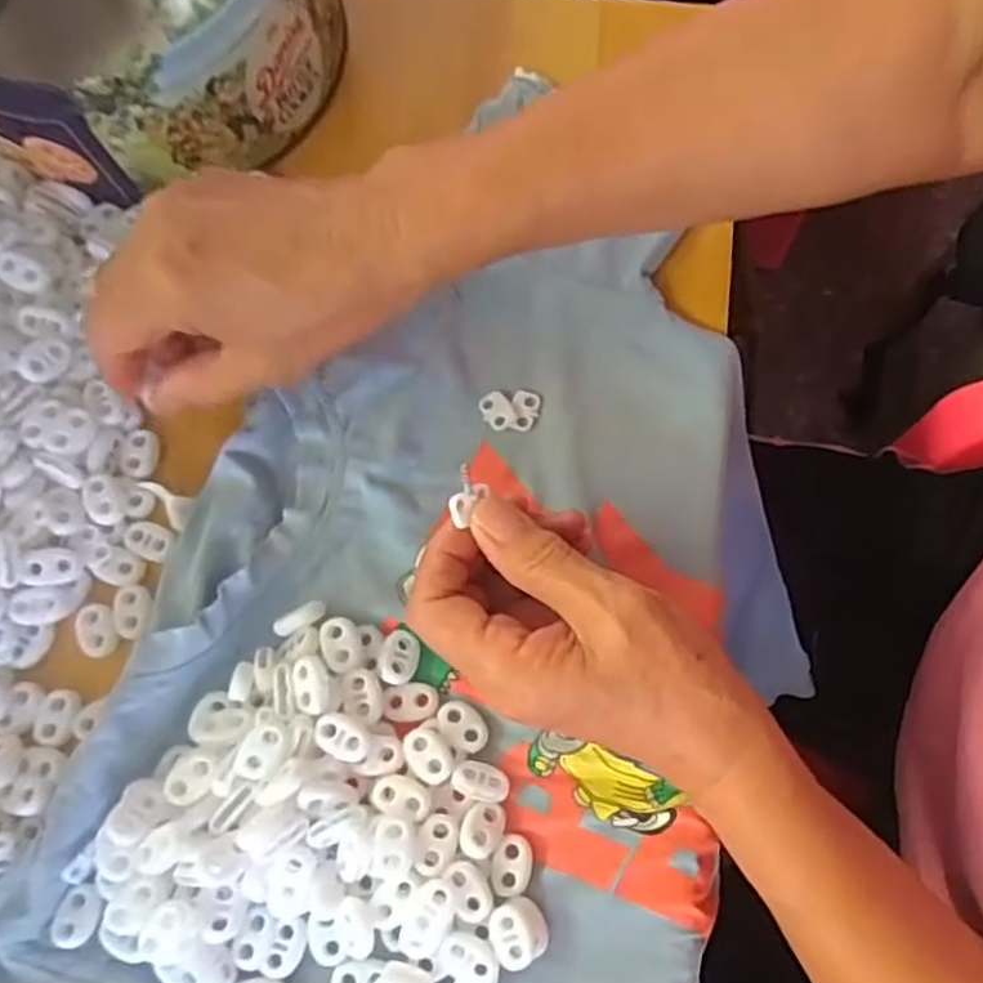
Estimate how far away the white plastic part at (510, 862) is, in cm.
31.5
